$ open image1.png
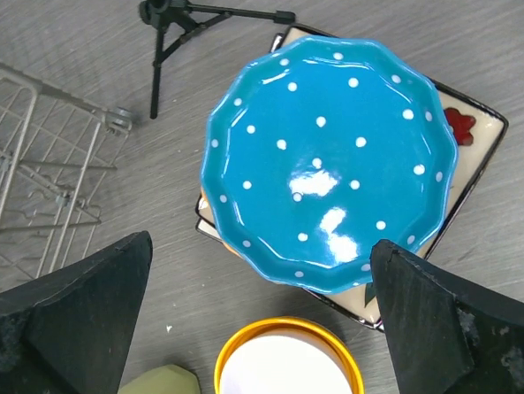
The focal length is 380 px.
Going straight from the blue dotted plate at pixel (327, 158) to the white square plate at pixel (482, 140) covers 0.129 m.
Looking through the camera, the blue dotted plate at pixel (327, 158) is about 0.308 m away.
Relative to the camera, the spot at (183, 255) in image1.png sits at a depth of 0.435 m.
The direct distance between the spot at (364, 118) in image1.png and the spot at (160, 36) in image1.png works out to 0.222 m.
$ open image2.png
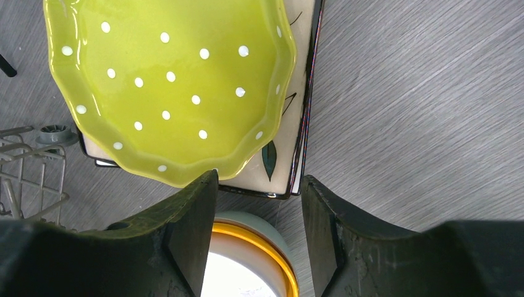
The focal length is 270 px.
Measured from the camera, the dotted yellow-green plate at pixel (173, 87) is 0.210 m away.
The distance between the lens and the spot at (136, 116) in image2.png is 0.227 m.
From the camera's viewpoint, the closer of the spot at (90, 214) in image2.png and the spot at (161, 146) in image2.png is the spot at (161, 146) in image2.png.
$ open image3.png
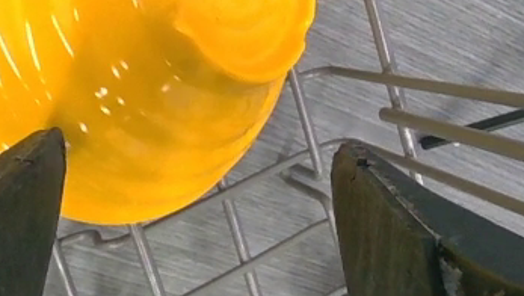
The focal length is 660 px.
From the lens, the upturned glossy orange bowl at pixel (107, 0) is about 0.139 m away.
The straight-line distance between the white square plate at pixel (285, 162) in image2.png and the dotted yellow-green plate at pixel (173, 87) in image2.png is 0.107 m.
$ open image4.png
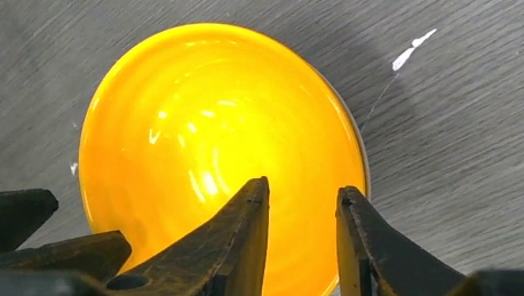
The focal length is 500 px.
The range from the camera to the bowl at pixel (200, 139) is 0.229 m.
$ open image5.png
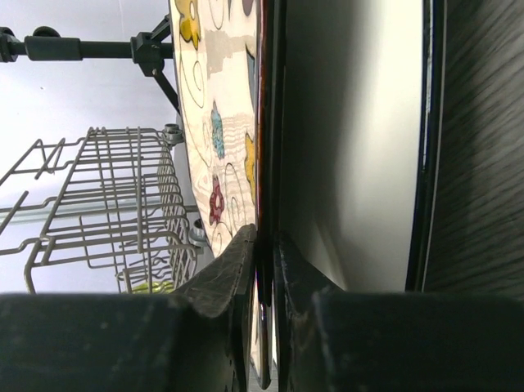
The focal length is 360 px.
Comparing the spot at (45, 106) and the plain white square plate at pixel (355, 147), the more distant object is the spot at (45, 106).
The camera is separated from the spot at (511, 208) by 0.079 m.
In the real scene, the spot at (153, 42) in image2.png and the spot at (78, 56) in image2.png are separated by 0.072 m, point to point.
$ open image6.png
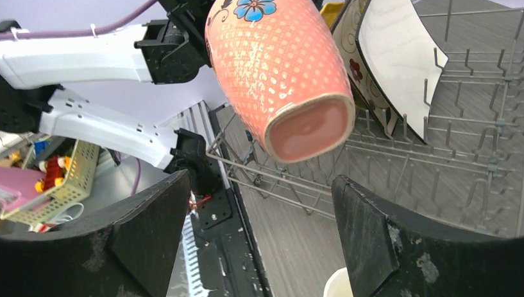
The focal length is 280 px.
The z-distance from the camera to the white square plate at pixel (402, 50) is 0.432 m.
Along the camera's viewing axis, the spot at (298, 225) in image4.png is 0.210 m out.
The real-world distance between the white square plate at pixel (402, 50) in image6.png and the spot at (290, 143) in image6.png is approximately 0.382 m.
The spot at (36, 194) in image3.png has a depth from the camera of 0.127 m.
